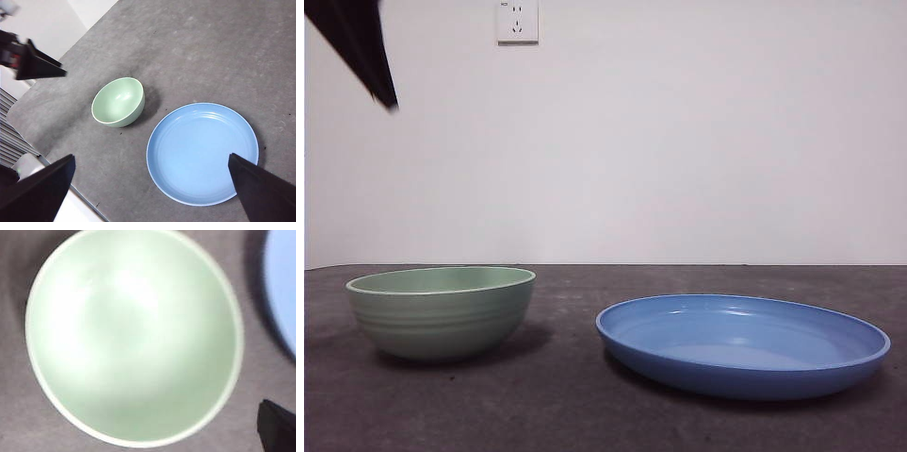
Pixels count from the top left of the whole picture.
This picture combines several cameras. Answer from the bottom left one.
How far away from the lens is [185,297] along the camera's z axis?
298mm

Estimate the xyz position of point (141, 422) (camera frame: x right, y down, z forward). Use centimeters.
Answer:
(-0.5, 5.1, 26.6)

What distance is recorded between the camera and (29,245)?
287 mm

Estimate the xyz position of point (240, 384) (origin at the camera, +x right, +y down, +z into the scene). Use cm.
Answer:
(7.0, 3.3, 33.3)

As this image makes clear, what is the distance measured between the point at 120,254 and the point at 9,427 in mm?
138

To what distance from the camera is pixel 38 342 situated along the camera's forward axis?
0.241 meters

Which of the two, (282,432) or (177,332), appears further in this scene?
(177,332)

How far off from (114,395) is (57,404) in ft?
0.186

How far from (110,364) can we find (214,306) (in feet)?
0.269

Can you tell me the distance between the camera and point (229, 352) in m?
0.277

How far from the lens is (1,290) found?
0.276 metres

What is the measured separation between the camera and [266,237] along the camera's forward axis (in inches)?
13.05

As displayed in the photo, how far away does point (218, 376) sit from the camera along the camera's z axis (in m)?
0.276

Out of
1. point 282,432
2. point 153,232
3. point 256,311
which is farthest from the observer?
point 256,311

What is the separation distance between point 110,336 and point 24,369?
64 mm

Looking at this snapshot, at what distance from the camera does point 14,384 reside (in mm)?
273

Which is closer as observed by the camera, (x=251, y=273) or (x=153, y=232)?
(x=153, y=232)
